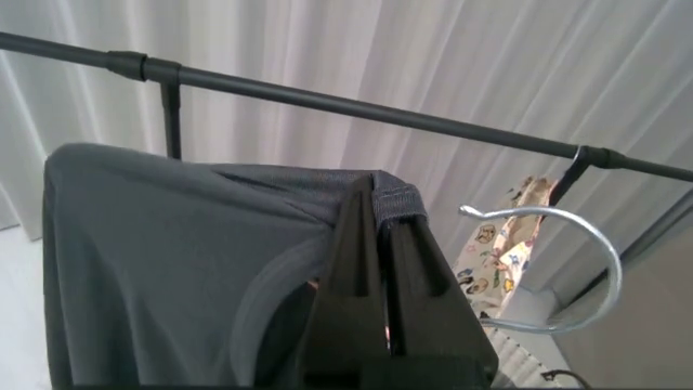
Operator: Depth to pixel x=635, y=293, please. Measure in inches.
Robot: 54.6 inches
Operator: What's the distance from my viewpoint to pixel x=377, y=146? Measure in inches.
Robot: 48.7 inches
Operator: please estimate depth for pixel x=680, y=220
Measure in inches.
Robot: 49.8 inches
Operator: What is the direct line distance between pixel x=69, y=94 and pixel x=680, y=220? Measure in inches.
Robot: 84.7 inches
